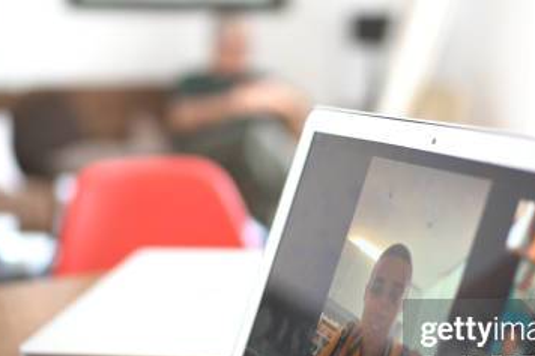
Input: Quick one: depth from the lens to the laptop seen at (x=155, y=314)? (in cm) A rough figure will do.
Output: The laptop seen at (x=155, y=314) has a depth from the camera of 124cm.
